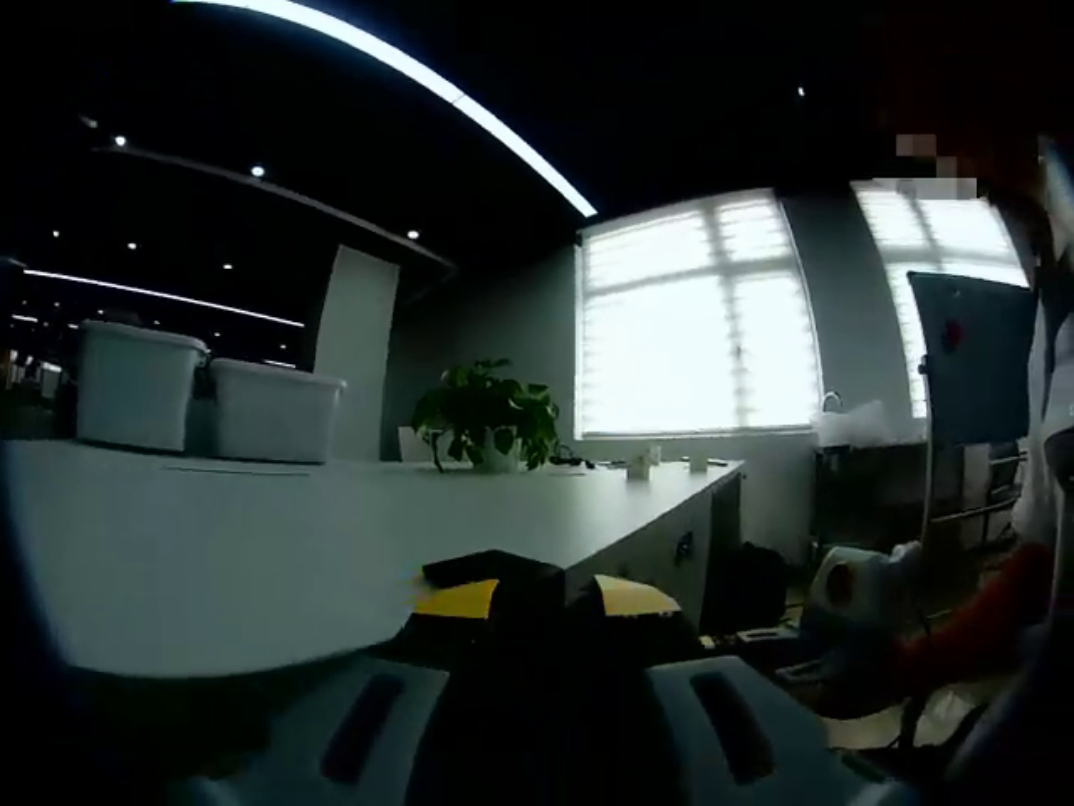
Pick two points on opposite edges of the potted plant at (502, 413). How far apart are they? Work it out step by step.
True size: about 41.6 cm
Endpoints: (413, 415), (557, 413)
Size in the image = sqrt((557 - 413)^2 + (415 - 413)^2) = 144 px
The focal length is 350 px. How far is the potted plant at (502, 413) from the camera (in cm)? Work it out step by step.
Depth = focal length * true size / size in the image = 350 * 41.6 / 144 = 101.1 cm
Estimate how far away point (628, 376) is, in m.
2.510
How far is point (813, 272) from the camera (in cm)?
174.1
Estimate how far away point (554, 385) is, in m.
2.784
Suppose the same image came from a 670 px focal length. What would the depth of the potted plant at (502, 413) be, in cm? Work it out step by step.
Depth = focal length * true size / size in the image = 670 * 41.6 / 144 = 193.6 cm
